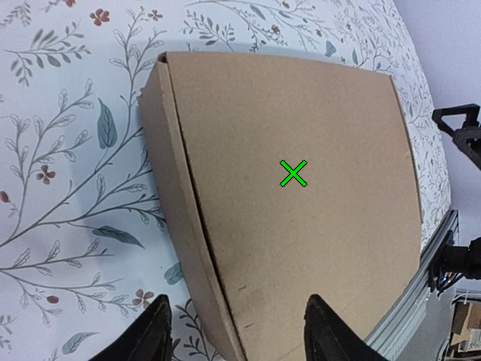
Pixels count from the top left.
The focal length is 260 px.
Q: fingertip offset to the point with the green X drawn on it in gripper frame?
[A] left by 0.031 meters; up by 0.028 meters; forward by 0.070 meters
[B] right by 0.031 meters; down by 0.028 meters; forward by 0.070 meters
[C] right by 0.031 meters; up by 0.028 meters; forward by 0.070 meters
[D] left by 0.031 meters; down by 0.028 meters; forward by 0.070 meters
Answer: [C]
